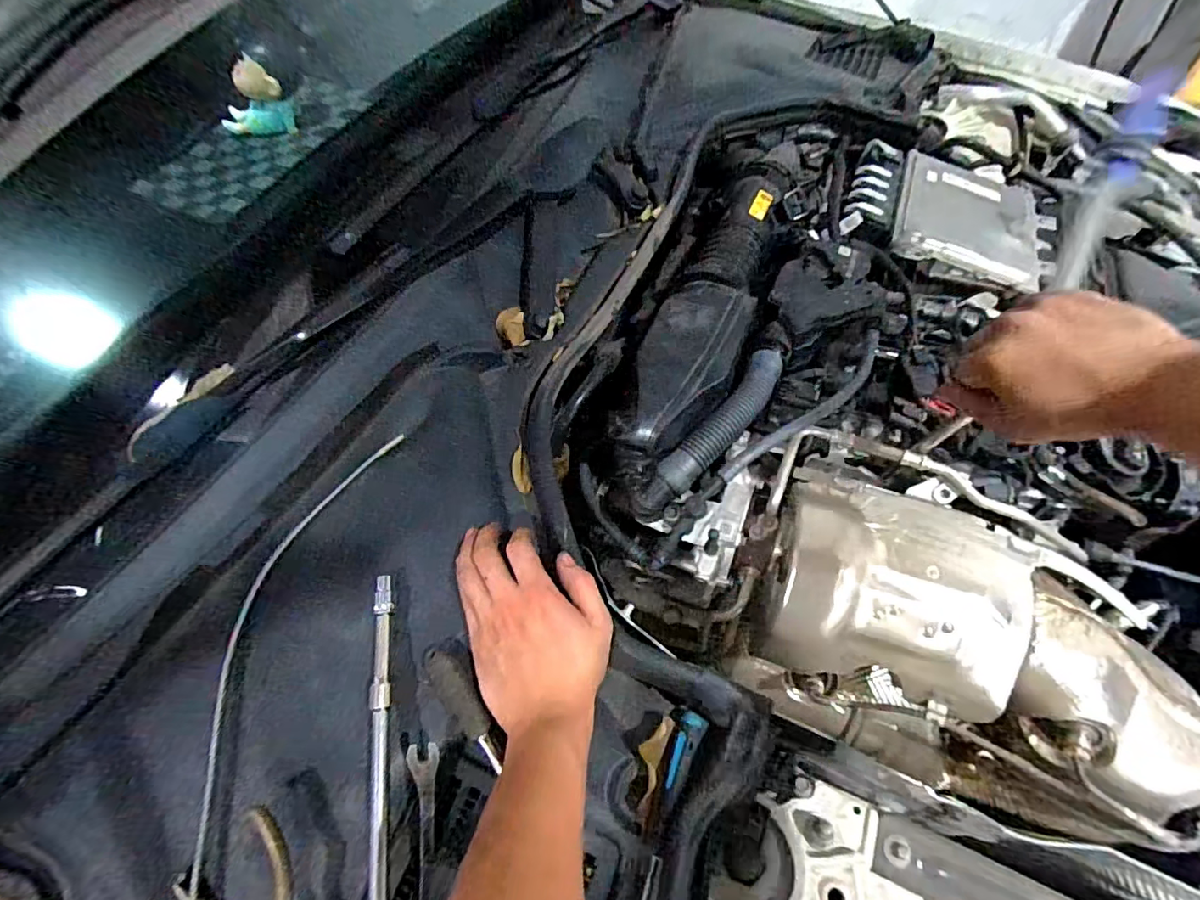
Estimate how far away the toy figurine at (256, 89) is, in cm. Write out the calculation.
Edges: (246, 54), (246, 136)
Real size ≈ 9.2 cm
Size in the image = 136 - 54 = 82 px
Focal length ≈ 520 px
Depth = focal length × real size / size in the image = 520 × 9.2 / 82 = 58.3 cm
